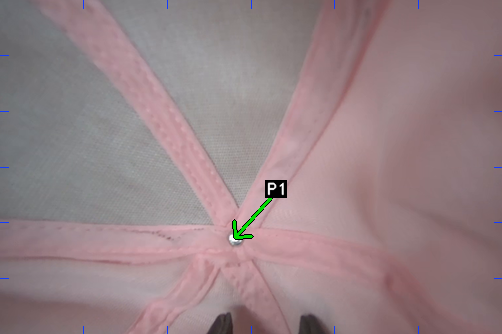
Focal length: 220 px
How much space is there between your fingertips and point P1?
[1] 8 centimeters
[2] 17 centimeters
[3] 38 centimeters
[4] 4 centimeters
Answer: 4
